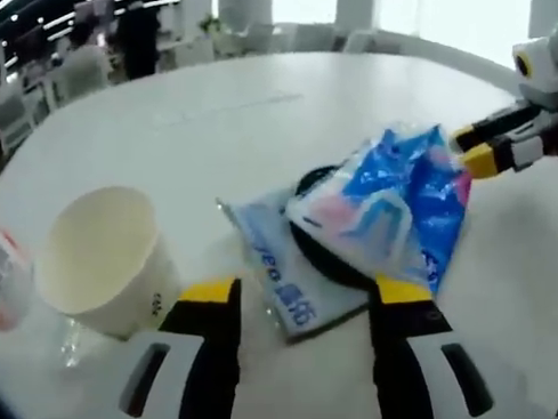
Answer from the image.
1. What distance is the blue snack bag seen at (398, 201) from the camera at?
The camera is 13.3 centimetres from the blue snack bag seen at (398, 201).
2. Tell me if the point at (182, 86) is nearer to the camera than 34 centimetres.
no
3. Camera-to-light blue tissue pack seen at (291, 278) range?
Depth: 14.7 centimetres.
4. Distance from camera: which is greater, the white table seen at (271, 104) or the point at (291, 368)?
I think the white table seen at (271, 104).
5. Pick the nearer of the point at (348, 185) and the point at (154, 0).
The point at (348, 185), by the look of it.
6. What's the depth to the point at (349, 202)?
Somewhere near 14.0 centimetres.
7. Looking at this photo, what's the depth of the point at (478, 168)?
Estimated at 15.3 centimetres.
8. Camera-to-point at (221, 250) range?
Around 17.6 centimetres.
